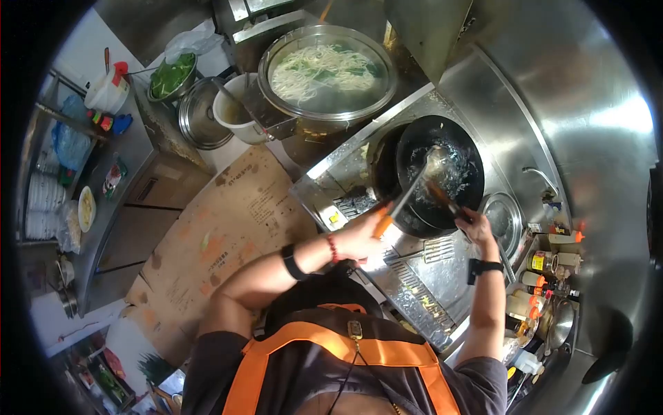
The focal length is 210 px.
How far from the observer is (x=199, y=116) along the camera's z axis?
3.362 feet

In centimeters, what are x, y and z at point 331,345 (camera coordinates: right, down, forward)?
(-1.0, 15.7, 22.5)

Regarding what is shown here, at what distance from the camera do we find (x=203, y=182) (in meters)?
1.238

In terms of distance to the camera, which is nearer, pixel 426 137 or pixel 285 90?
pixel 426 137

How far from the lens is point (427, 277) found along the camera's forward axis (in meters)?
0.719

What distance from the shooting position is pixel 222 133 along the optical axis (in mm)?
1256

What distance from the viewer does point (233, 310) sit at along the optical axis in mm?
253

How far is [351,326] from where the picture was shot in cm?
28.2

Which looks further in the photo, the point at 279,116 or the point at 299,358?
the point at 279,116

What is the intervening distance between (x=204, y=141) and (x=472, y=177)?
58.87 inches

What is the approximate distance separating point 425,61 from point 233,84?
1034mm

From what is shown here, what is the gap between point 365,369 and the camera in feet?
0.659

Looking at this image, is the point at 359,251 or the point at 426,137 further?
the point at 426,137

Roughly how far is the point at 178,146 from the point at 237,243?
30.21 inches

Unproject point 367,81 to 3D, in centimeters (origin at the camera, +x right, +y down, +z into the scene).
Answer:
(12.0, -58.3, 78.5)

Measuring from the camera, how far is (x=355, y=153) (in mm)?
689

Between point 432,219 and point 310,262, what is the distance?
479 millimetres

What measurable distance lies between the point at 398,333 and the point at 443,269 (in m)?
0.544

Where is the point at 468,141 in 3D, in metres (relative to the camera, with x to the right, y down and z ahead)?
(0.454, -0.260, 0.615)

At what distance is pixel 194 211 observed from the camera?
1.311m

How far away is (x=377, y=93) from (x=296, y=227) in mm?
980

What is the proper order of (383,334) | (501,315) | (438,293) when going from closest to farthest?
(383,334) → (501,315) → (438,293)

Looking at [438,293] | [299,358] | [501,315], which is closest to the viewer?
[299,358]
